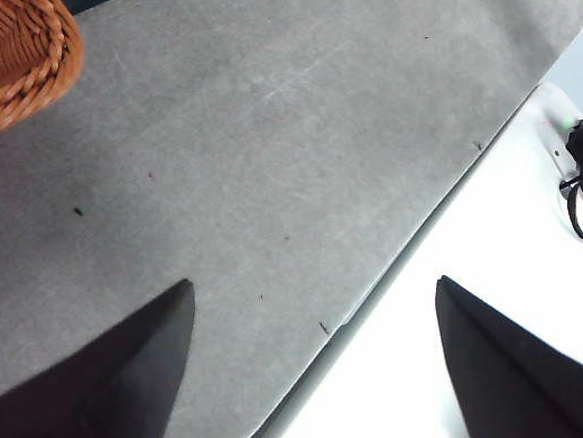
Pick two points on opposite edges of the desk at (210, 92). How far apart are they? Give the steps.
True size ~ 25.5 cm
Edges: (103, 4), (400, 250)
Apparent size = sqrt((400 - 103)**2 + (250 - 4)**2) = 386 px
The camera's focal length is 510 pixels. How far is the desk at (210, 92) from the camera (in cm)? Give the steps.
Depth = focal length * true size / apparent size = 510 * 25.5 / 386 = 33.7 cm
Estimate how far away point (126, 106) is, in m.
0.304
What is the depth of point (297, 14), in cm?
39.2
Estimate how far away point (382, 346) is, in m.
0.334
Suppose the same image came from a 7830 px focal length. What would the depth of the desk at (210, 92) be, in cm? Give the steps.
Depth = focal length * true size / apparent size = 7830 * 25.5 / 386 = 517.3 cm
